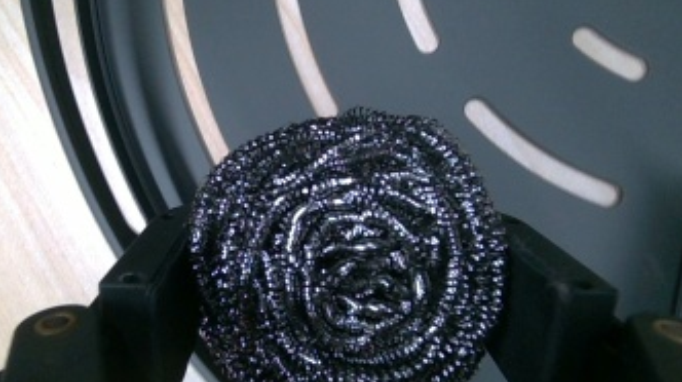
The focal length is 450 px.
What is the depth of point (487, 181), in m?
0.15
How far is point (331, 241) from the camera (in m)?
0.06
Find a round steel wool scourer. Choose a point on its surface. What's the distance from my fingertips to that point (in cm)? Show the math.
Where the fingertips would meet: at (324, 227), depth: about 11.2 cm
Round steel wool scourer: at (348, 247), depth: about 6.2 cm
Ahead = object depth - fingertip depth = 6.2 - 11.2 = -5.0 cm
Right of the fingertips: about -0.1 cm
Down from the fingertips: about 0.0 cm
Distance = sqrt(ahead^2 + right^2 + down^2) = sqrt((-5.0)^2 + (-0.1)^2 + 0.0^2) = 5.0 cm
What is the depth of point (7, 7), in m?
0.17
